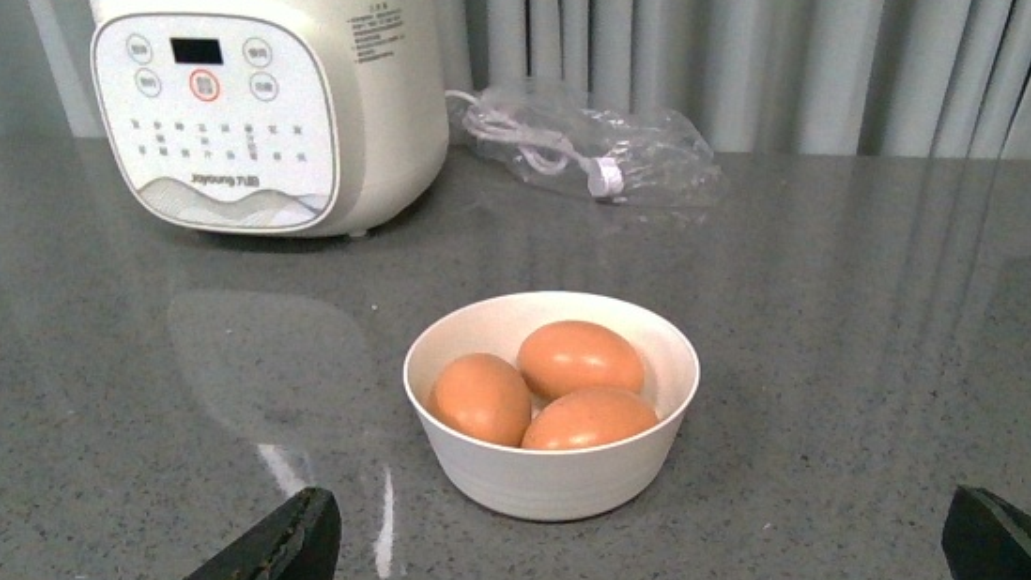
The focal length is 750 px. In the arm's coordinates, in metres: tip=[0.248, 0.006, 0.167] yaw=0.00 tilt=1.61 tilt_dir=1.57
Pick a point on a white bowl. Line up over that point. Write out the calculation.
White bowl: pixel (579, 483)
Going straight down, the gripper lands: below the image
Offset right in the image ≈ -0.005 m
Offset up in the image ≈ 0.136 m
Image right, in the arm's axes = (cos(yaw), sin(yaw)) = (cos(0.00), sin(0.00)) = (1.000, 0.000)
Image up, in the arm's axes = (-sin(yaw), cos(yaw)) = (0.000, 1.000)
Move = offset right × image right + offset up × image up = -0.005 × (1.000, 0.000) + 0.136 × (0.000, 1.000) = (-0.005, 0.136) m
New position = tip + move = (0.248, 0.006) + (-0.005, 0.136) = (0.243, 0.142) m
Distance to move = √((-0.005)² + 0.136²) = 0.136 m
Lined up before the move (within 0.02 m)? 0.136 ≥ 0.02, so no
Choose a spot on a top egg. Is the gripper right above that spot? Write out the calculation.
Top egg: pixel (571, 355)
Going straight down, the gripper lands: below the image
Offset right in the image ≈ -0.007 m
Offset up in the image ≈ 0.206 m
Image right, in the arm's axes = (cos(yaw), sin(yaw)) = (cos(0.00), sin(0.00)) = (1.000, 0.000)
Image up, in the arm's axes = (-sin(yaw), cos(yaw)) = (0.000, 1.000)
Move = offset right × image right + offset up × image up = -0.007 × (1.000, 0.000) + 0.206 × (0.000, 1.000) = (-0.007, 0.206) m
New position = tip + move = (0.248, 0.006) + (-0.007, 0.206) = (0.241, 0.212) m
Distance to move = √((-0.007)² + 0.206²) = 0.206 m
Lined up (within 0.02 m)? 0.206 ≥ 0.02, so no
